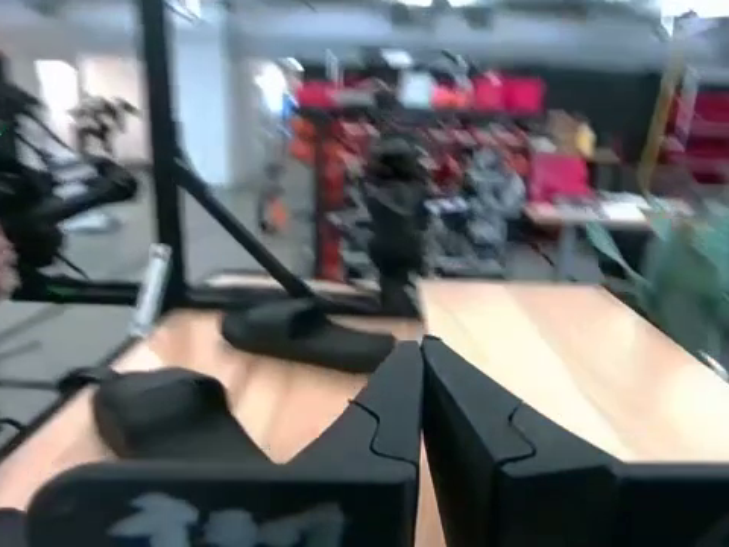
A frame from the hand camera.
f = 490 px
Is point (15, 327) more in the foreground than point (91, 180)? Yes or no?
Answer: no
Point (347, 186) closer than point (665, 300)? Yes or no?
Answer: no
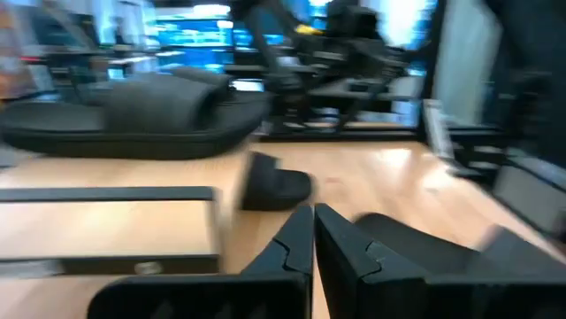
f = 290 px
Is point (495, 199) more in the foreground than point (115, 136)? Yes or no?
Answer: no
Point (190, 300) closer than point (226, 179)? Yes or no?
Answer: yes
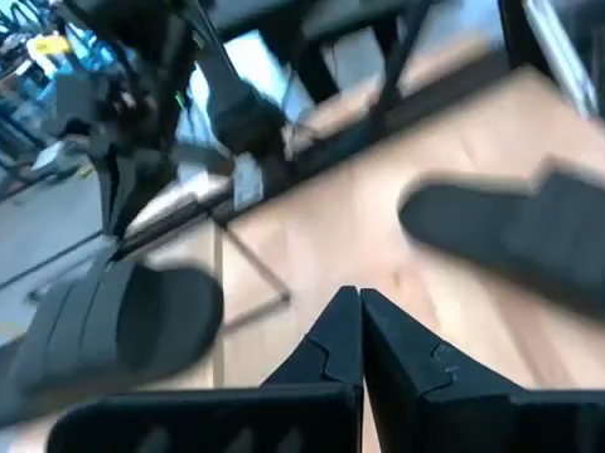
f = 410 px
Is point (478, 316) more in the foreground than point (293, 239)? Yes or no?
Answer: yes
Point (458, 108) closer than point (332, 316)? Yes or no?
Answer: no
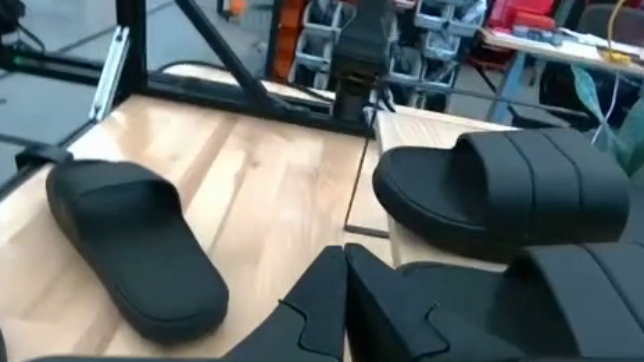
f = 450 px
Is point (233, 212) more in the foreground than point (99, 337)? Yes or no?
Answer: no
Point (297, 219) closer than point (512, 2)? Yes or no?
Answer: yes
